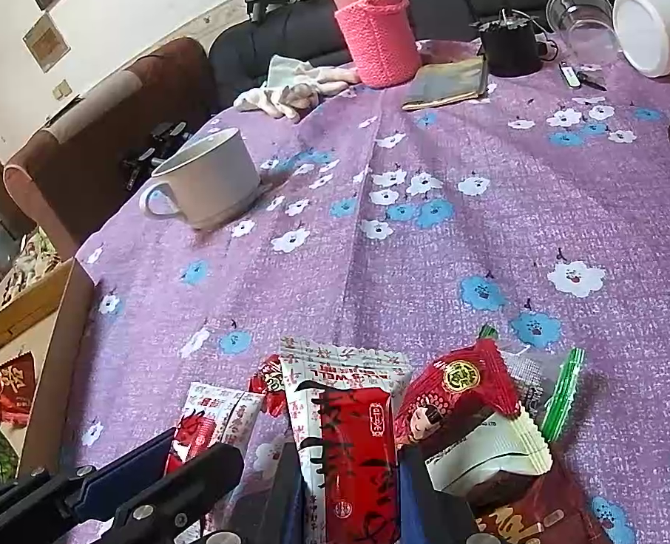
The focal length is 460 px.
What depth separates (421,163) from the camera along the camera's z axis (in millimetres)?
322

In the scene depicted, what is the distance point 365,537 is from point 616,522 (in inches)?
3.50

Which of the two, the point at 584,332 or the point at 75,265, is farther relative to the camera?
the point at 75,265

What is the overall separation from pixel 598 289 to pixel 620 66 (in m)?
0.308

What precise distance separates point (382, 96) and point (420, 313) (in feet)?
1.131

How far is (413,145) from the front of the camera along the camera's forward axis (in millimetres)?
355

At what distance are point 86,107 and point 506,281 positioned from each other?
155.5 cm

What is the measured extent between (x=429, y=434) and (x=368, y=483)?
0.052 meters

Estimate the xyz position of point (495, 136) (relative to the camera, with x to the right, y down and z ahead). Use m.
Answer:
(0.121, -0.107, 0.322)

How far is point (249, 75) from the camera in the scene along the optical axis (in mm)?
1558

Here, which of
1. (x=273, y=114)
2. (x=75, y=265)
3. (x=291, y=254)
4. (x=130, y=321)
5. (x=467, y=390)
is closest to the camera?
(x=467, y=390)

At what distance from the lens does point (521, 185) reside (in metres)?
0.263

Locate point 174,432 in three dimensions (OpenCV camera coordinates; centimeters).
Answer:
(-6.6, 6.4, 17.0)

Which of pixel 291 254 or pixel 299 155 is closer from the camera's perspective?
pixel 291 254

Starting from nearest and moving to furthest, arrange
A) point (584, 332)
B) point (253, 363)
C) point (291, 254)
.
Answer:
point (584, 332), point (253, 363), point (291, 254)

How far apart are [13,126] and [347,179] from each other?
127.19 inches

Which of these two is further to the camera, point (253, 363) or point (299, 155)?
point (299, 155)

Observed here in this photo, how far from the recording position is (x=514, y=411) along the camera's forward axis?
139mm

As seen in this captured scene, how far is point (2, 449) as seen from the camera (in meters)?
0.218

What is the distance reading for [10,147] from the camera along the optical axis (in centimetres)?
263.1

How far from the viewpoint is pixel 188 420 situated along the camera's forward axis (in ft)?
0.565

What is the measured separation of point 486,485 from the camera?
0.121m

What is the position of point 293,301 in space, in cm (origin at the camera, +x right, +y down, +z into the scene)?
(-2.4, 1.7, 27.0)
